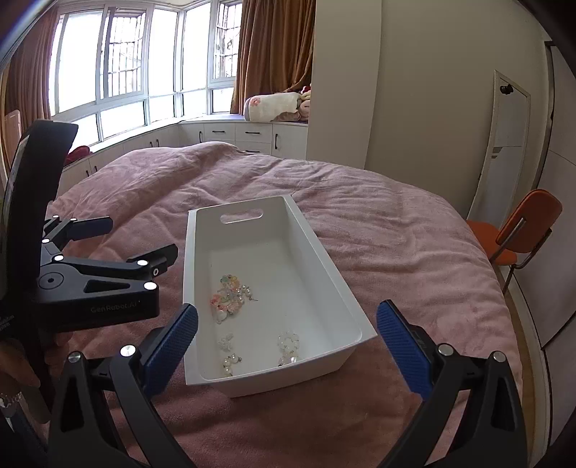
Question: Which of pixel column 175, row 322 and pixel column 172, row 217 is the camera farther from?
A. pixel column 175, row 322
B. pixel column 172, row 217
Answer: B.

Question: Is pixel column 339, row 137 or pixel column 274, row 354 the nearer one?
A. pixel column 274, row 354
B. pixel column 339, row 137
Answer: A.

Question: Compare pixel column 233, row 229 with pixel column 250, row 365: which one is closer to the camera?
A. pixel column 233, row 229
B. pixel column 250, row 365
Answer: B.

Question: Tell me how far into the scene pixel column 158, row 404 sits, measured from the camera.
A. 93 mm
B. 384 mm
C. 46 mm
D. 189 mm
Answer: D.

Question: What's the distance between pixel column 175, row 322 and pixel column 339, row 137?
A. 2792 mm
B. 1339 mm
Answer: B.

